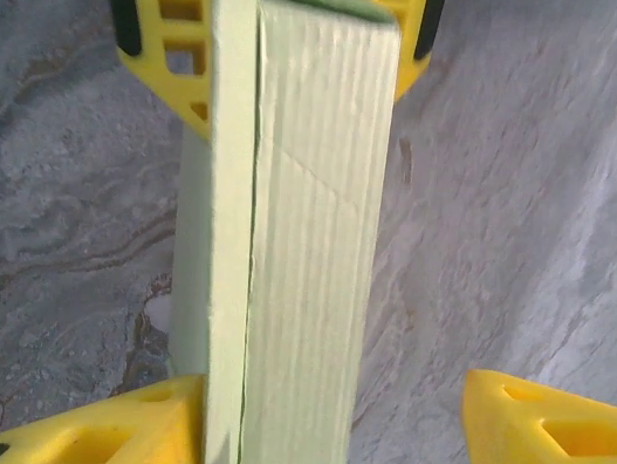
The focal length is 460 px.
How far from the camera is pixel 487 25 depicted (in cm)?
23.4

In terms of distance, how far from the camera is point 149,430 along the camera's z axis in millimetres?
69

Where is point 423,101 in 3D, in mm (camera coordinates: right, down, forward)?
(60, -68, 236)

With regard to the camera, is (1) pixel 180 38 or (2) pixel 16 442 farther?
(1) pixel 180 38

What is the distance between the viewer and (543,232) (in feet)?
0.736

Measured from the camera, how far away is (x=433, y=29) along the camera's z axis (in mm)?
130

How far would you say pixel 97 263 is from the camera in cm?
25.0

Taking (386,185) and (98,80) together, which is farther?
(98,80)

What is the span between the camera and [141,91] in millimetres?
253

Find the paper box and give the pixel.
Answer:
(301, 248)

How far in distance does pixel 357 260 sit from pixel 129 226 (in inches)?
7.21

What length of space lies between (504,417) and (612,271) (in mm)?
191

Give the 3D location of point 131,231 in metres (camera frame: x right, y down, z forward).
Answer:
(-0.094, 0.000, 0.249)

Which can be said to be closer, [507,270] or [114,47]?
[507,270]

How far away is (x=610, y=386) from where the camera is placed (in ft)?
0.708

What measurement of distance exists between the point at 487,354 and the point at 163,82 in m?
0.191

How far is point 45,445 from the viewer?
67mm

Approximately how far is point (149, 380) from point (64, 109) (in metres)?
0.155
